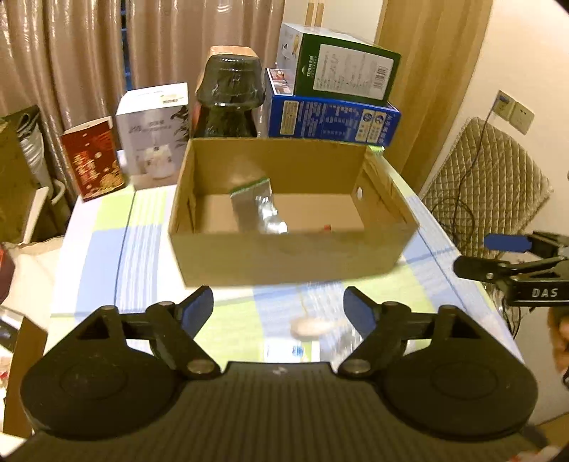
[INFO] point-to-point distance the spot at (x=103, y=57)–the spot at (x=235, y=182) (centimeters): 116.9
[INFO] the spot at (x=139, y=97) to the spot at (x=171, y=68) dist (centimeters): 95.4
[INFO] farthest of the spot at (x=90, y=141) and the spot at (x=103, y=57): spot at (x=103, y=57)
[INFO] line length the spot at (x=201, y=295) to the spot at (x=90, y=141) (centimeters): 43.2
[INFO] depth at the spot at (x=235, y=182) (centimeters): 49.5
